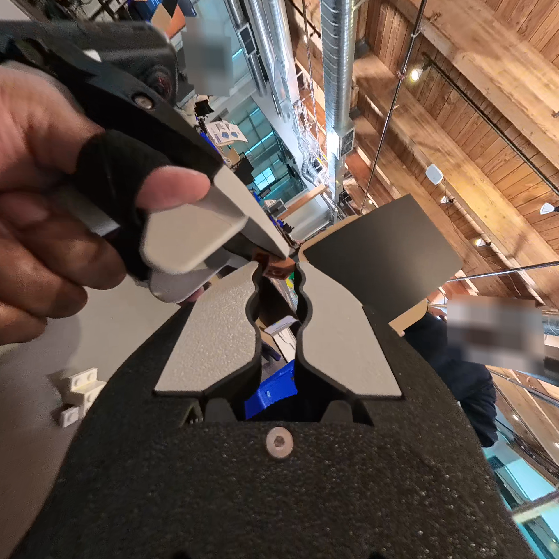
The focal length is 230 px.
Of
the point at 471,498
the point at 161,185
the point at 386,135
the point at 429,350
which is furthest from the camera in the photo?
the point at 386,135

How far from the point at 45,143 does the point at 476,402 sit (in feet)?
5.717

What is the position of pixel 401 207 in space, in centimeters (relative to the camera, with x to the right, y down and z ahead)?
(38.2, -22.5, 73.2)

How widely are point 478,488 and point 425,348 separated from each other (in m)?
1.586

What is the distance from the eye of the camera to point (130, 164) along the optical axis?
8.5 centimetres

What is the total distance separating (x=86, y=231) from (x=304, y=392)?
0.111 metres

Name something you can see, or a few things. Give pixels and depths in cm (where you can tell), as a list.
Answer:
- blue bin (269,390)
- brown brick (279,270): 13.9 cm

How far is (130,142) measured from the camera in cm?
8.7

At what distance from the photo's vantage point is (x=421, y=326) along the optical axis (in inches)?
56.26

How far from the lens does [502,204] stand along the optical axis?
294.7 centimetres

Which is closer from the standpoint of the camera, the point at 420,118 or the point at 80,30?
the point at 80,30

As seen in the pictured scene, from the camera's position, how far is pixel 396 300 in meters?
0.632

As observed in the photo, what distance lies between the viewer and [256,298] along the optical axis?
0.099 m

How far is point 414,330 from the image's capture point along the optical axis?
1446mm

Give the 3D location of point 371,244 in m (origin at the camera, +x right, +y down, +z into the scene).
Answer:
(0.264, -0.101, 0.673)

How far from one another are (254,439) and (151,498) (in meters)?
0.020

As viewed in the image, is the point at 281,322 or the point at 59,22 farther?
the point at 281,322

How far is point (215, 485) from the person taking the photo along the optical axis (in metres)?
0.044
